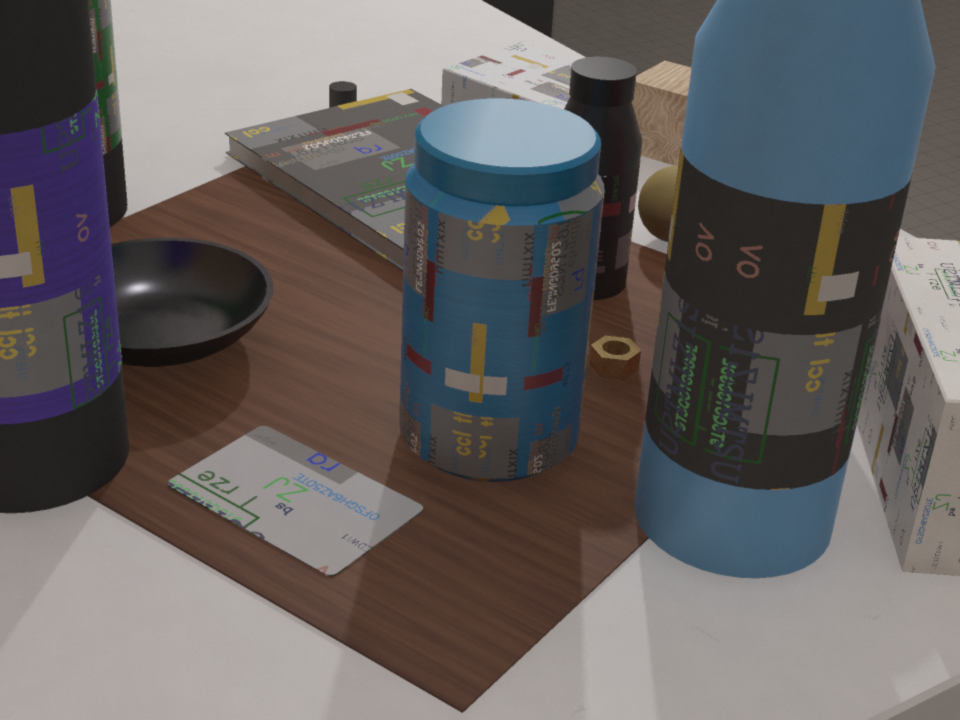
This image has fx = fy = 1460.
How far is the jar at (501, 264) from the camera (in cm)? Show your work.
Real size ≈ 14.6 cm
Opposite edges: (496, 481), (506, 99)
Apparent size = sqrt((506 - 496)^2 + (481 - 99)^2) = 382 px
Depth = focal length * real size / apparent size = 1460 * 14.6 / 382 = 55.8 cm
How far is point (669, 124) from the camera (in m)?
0.841
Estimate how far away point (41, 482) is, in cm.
53.8
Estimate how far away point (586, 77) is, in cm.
65.5
